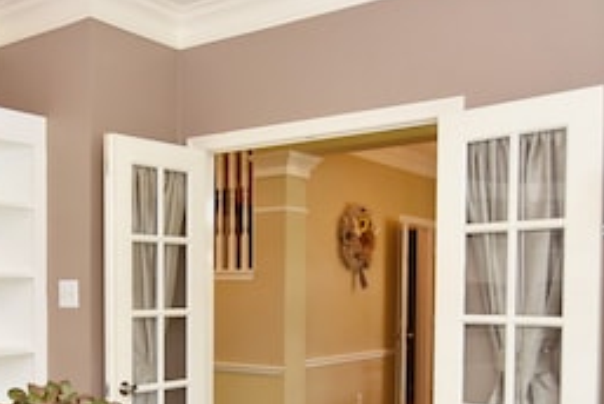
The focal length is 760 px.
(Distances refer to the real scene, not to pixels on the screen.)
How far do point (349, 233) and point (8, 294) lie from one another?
12.0 feet

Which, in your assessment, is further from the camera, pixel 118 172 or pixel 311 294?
pixel 311 294

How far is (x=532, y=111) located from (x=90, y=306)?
2.03 m

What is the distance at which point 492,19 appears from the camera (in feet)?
10.6

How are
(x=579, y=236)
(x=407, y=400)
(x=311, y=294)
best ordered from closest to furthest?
(x=579, y=236) < (x=311, y=294) < (x=407, y=400)

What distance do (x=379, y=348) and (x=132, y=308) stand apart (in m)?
4.16

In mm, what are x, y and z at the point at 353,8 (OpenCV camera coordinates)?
(207, -843, 3552)

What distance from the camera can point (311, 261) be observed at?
244 inches

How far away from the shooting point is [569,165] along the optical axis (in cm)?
284

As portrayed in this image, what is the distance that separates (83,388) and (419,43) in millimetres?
2141

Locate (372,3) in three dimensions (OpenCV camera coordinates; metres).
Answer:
(0.28, -0.85, 3.51)

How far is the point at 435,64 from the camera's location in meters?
3.35

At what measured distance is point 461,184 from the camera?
10.2ft

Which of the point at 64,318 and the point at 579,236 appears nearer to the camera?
the point at 579,236

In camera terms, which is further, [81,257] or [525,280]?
[81,257]

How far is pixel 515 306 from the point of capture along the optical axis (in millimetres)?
2941

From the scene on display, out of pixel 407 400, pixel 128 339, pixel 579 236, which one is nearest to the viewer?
pixel 579 236

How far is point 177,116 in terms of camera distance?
403 cm

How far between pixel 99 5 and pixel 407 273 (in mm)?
4976

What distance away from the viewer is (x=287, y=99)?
12.1ft

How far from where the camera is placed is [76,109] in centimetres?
356

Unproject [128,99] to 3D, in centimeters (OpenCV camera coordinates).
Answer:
(-87, -50, 373)

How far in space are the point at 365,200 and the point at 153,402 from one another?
3874 mm
